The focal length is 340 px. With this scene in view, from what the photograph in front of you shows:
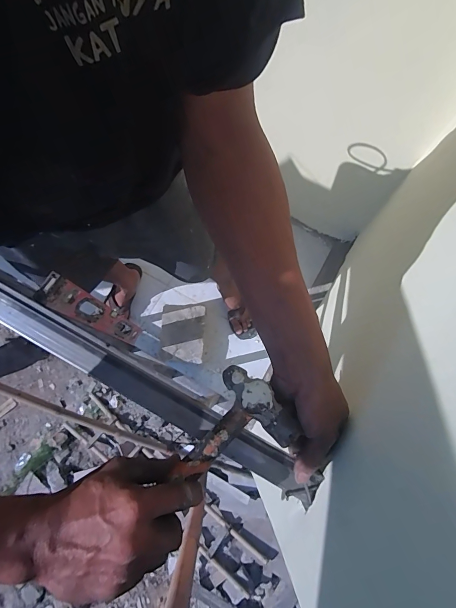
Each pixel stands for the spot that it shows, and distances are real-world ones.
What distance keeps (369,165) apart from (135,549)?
106.5 centimetres

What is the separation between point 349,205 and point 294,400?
101.1 cm

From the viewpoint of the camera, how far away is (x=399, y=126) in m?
0.842

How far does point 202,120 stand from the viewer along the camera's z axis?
0.308m

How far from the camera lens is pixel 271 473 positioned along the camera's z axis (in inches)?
14.60

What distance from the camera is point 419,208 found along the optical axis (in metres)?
0.923

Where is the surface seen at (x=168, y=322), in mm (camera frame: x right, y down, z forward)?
(-217, 68, 1244)

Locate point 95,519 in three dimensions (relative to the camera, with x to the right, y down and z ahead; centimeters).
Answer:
(-10.4, 16.8, 26.7)

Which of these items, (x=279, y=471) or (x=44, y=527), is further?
(x=279, y=471)

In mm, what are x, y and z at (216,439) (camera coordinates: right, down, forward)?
(-11, 133, 336)

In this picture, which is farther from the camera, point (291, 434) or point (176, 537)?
point (291, 434)

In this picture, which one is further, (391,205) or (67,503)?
(391,205)

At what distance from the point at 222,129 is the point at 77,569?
1.228ft

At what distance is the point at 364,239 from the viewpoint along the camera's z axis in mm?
1226

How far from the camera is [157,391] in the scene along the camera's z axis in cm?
39.3

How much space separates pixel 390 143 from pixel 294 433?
858 millimetres

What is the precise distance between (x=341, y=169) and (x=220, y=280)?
53.6 centimetres

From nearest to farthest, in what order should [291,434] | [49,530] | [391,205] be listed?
1. [49,530]
2. [291,434]
3. [391,205]

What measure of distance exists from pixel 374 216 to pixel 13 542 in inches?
47.35

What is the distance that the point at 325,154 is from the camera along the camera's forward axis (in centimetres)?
105.2

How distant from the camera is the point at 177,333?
1.239m

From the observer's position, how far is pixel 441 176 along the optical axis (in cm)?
81.1

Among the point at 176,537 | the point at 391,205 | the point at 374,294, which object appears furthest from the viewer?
the point at 374,294
